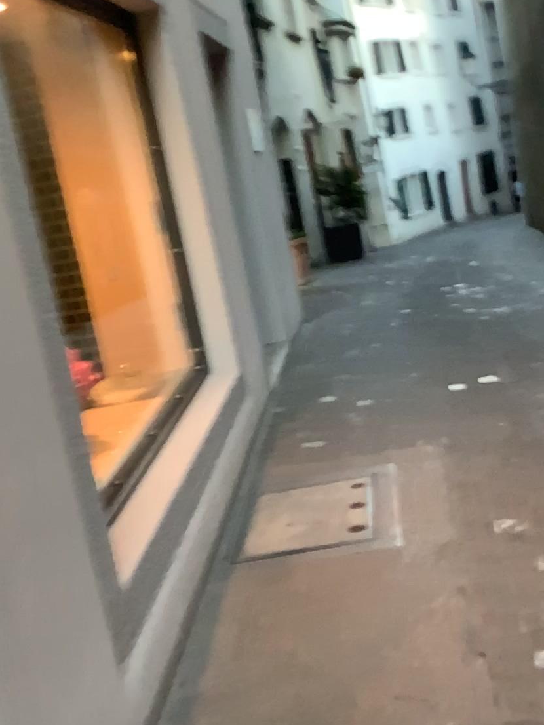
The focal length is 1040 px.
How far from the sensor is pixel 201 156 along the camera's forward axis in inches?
192

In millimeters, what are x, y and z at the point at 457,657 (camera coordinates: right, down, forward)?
(476, 758, 2716)

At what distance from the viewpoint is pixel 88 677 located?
2.20 m

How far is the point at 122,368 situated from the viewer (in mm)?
4307

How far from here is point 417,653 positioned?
2776 mm

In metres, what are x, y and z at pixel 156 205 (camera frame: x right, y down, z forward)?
(-0.52, -0.71, 4.71)

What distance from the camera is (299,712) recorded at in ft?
8.52

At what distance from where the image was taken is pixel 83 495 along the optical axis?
2.37 meters

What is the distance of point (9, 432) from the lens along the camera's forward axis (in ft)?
6.60

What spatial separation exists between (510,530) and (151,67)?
2.48m

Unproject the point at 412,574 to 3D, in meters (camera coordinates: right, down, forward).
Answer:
(0.44, 0.65, 3.26)

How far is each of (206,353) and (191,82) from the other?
1.27 m

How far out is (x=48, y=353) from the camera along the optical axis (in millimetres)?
2282

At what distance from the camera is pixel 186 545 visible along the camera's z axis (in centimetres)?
324
